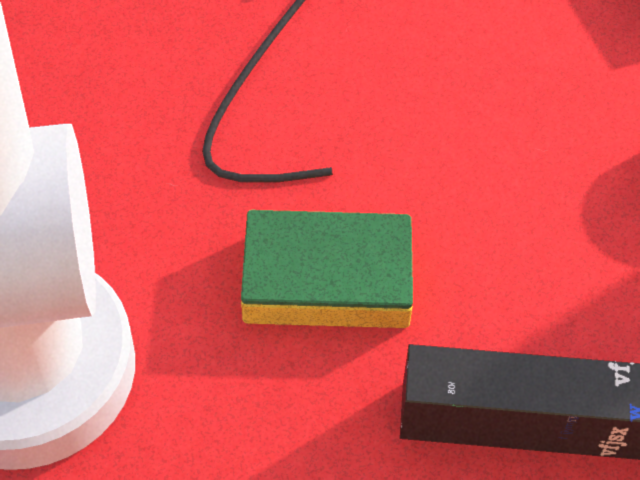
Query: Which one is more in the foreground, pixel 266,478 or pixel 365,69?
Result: pixel 266,478
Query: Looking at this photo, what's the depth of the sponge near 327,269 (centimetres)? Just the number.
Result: 78.0
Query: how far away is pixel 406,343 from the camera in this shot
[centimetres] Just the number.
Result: 78.6
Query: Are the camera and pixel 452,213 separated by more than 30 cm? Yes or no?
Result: Yes
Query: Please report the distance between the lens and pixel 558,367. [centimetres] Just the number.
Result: 72.1
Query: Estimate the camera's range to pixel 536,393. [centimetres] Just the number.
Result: 71.1
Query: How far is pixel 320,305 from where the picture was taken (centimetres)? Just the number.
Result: 77.0
